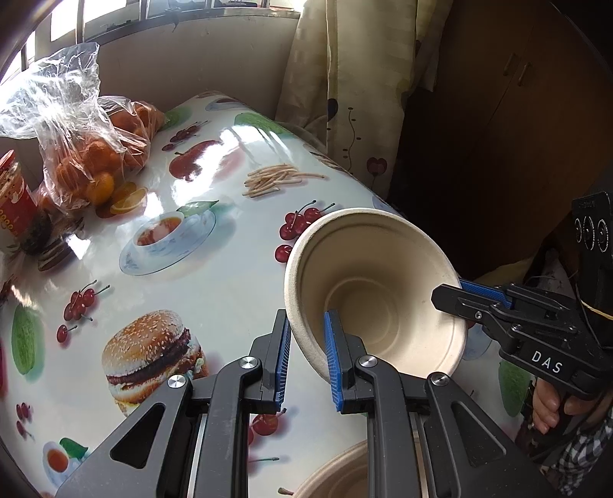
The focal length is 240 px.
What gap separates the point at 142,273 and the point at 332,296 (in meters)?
0.17

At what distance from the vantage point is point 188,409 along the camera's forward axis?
6.0 cm

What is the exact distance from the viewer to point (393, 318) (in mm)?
177

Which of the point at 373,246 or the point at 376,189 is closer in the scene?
the point at 373,246

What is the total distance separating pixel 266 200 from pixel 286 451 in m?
0.23

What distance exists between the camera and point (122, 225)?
199mm

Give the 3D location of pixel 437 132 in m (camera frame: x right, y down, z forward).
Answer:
(0.459, -0.432, 0.638)

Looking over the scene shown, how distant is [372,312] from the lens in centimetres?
17.8

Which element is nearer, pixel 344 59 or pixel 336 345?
pixel 336 345

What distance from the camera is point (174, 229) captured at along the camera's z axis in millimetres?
208

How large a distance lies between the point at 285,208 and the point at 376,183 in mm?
293

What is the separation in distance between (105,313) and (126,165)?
17.6 centimetres

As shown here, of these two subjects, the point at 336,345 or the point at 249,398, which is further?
the point at 336,345

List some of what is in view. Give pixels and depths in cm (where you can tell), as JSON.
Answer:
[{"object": "table", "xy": [215, 290], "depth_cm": 18.4}, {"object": "beige paper bowl", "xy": [379, 283], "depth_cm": 18.4}, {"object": "red jar", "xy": [15, 199]}, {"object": "curtain", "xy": [345, 95], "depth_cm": 33.9}]

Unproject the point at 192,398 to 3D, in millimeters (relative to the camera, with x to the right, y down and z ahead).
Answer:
(-38, 48, 63)

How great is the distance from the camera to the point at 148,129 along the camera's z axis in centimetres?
24.5

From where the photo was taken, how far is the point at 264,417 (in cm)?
13.8

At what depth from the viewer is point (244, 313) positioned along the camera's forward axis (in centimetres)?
17.9
